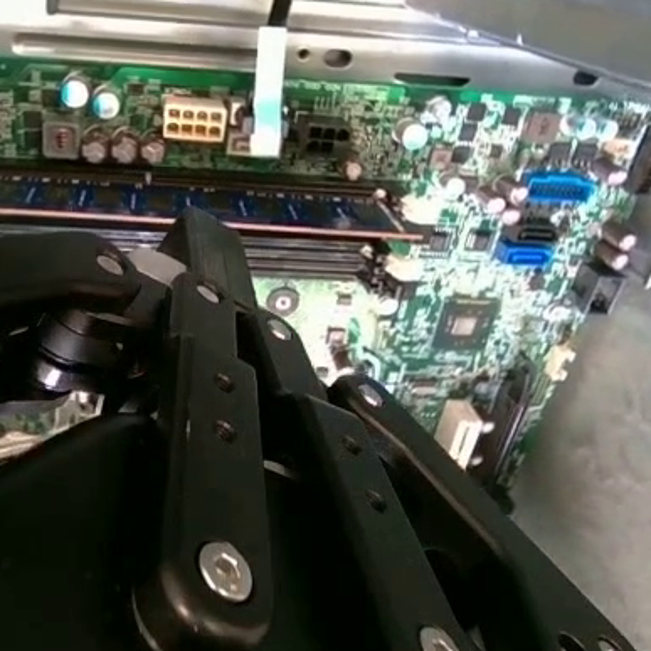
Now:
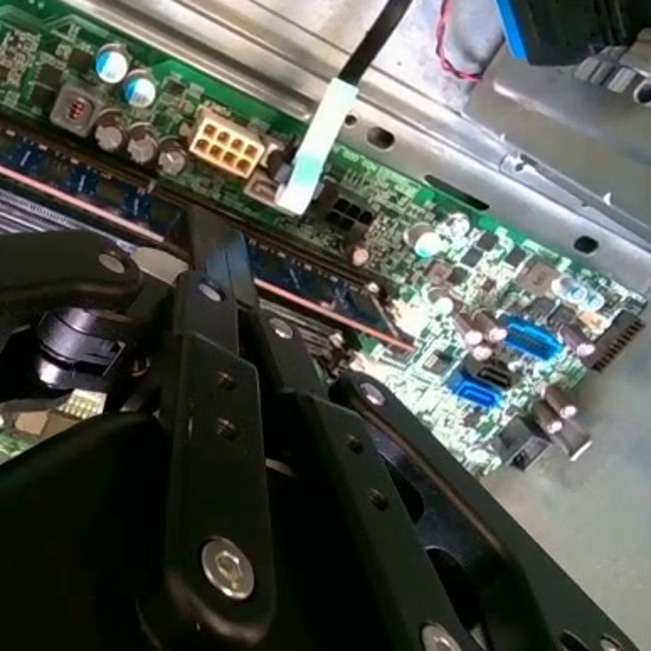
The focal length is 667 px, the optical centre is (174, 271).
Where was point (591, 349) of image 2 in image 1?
[623, 175]
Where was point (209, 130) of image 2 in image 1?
[174, 113]
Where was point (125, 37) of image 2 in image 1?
[79, 64]
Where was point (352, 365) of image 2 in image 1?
[387, 270]
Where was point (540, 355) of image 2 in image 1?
[579, 199]
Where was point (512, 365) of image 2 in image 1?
[554, 218]
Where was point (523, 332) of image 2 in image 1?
[549, 183]
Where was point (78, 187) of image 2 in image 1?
[79, 203]
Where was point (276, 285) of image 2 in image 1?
[284, 224]
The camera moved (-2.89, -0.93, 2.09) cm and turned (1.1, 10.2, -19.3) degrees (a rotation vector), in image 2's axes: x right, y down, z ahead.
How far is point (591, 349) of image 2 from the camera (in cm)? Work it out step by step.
Match in image 1: (623, 175)
Lens distortion: small
Without the rotation = (623, 175) rotated by (-1.1, -10.2, 19.3) degrees = (473, 317)
Parallax in x = 473 - 591 = -118 px
Pixels from centre = 473 - 174 = 299 px
Depth = (focal length * move right - pixels from centre * move ahead) / parallax = (667 * (-2.89) - 299 * 2.09) / (-118) = (-1927.63 - 624.91) / (-118) = -2552.54 / (-118) = 21.6 cm
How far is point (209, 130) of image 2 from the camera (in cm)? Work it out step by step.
Match in image 1: (174, 113)
Lens distortion: small
Without the rotation = (174, 113) rotated by (-1.1, -10.2, 19.3) degrees = (107, 114)
Parallax in x = 107 - 209 = -102 px
Pixels from centre = 107 - 174 = -67 px
Depth = (focal length * move right - pixels from centre * move ahead) / parallax = (667 * (-2.89) - (-67) * 2.09) / (-102) = (-1927.63 - (-140.03)) / (-102) = -1787.6 / (-102) = 17.5 cm
